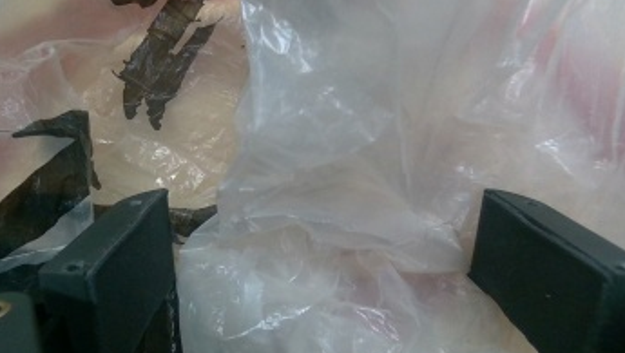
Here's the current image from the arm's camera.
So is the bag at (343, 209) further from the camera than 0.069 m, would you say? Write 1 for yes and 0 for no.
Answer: 1
